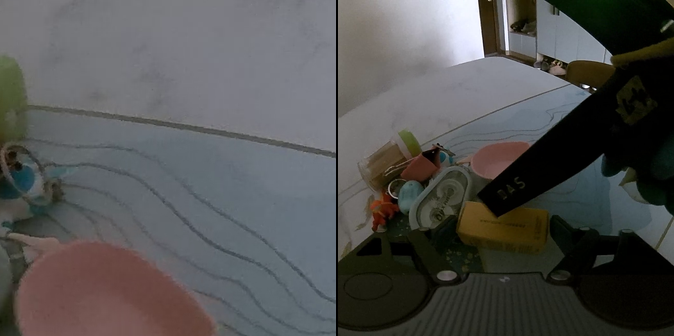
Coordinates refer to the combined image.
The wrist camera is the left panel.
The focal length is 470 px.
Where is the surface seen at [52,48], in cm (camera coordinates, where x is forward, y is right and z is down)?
(27.8, -6.8, -7.3)

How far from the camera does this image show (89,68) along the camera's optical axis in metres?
0.264

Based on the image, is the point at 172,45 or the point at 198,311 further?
the point at 172,45

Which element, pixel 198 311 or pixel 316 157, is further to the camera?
pixel 316 157

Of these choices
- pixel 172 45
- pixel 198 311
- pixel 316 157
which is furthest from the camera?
pixel 172 45

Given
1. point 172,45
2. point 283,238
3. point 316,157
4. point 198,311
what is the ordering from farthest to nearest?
point 172,45 > point 316,157 > point 283,238 > point 198,311

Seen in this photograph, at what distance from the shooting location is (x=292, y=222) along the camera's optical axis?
19.9 cm

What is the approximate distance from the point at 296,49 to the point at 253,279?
0.155 m

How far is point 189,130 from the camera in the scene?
0.760 feet

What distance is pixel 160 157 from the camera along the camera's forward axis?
221mm

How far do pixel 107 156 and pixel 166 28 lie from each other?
10.8cm

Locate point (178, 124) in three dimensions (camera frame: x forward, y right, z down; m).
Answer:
(0.235, 0.005, -0.021)

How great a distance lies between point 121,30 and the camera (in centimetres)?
28.8

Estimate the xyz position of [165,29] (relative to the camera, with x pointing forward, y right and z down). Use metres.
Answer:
(0.288, 0.000, -0.086)

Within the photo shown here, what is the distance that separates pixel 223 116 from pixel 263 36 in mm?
79

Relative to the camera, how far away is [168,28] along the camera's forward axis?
0.945 feet

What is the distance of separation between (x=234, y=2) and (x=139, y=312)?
237 millimetres

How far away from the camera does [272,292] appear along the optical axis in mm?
178

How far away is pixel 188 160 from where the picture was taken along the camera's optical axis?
0.721 feet

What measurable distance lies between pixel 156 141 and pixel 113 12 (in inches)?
4.73

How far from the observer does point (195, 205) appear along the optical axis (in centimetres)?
20.4

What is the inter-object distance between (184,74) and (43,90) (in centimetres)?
7.7
